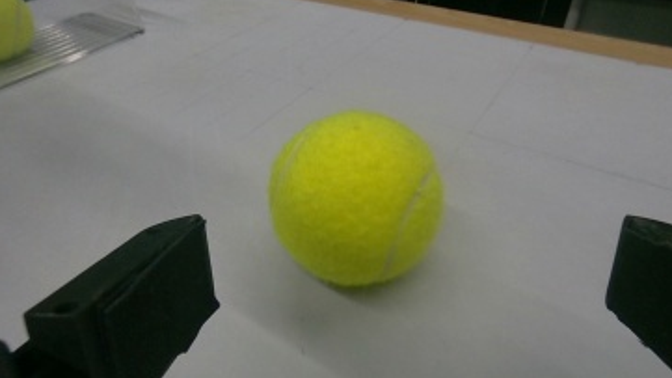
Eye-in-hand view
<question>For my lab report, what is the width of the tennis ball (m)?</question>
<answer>0.062 m</answer>
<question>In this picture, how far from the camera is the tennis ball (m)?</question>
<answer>0.129 m</answer>
